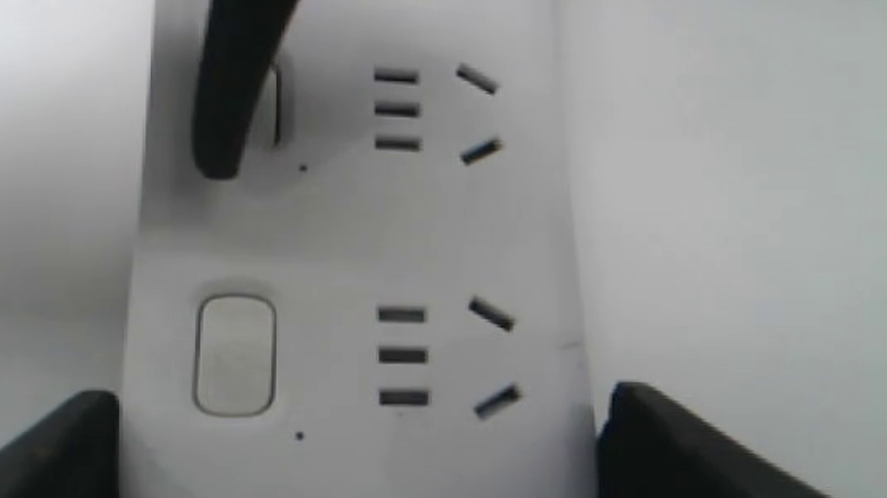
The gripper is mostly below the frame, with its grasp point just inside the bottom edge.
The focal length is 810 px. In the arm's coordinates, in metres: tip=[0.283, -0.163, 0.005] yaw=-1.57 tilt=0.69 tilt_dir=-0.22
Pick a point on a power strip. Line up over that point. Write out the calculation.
Power strip: at (393, 245)
Going straight down, the gripper lands at: (365, 479)
Gap right in the picture: about 0.004 m
Gap up in the picture: about 0.035 m
Picture right, in the arm's axes = (cos(yaw), sin(yaw)) = (cos(-1.57), sin(-1.57)) = (0.001, -1.000)
Picture up, in the arm's axes = (-sin(yaw), cos(yaw)) = (1.000, 0.001)
Move = gap right * picture right + gap up * picture up = 0.004 * (0.001, -1.000) + 0.035 * (1.000, 0.001) = (0.035, -0.004) m
Target = tip + move = (0.283, -0.163) + (0.035, -0.004) = (0.318, -0.167) m
Distance to move = sqrt(0.035^2 + (-0.004)^2) = 0.035 m
Lined up before moving (within 0.02 m)? 0.035 >= 0.02, so no
